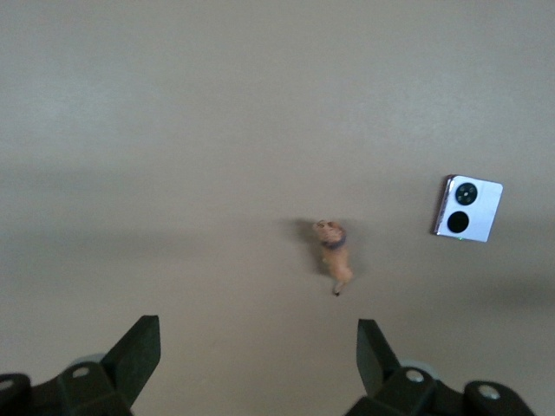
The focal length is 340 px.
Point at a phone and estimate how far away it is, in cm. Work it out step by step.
Position in the image: (471, 199)
Edges: (461, 240), (476, 178)
Span in the image = √((476 - 461)² + (240 - 178)²) = 64 px
Physical span ≈ 8.5 cm
Distance from the camera = focal length · physical span / span in the image = 340 · 8.5 / 64 = 45.2 cm
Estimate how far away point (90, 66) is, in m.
0.406
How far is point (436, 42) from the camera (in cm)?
42.2
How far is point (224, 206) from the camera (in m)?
0.451
